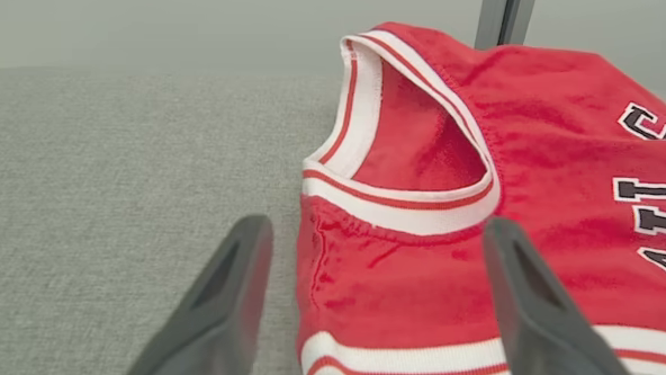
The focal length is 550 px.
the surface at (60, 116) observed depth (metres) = 0.351
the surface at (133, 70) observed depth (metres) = 0.419
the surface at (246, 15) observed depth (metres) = 0.684
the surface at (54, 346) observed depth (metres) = 0.206
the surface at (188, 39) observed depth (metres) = 0.708
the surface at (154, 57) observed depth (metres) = 0.726
